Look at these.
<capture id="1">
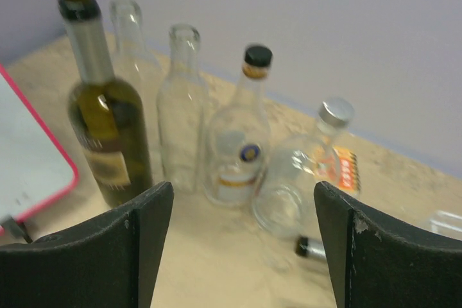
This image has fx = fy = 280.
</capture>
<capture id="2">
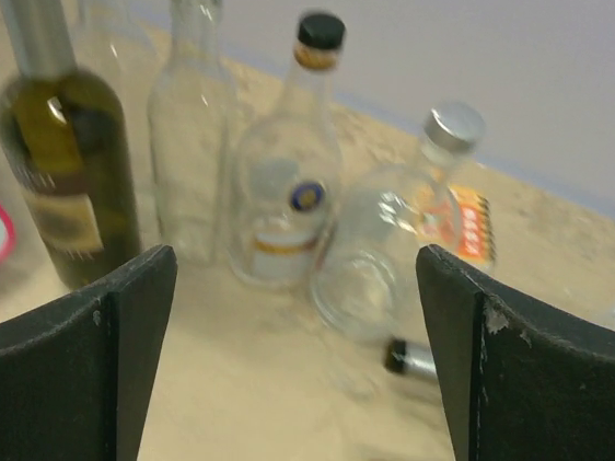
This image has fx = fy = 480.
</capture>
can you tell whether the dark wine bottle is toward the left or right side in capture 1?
left
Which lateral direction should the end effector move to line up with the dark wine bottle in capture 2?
left
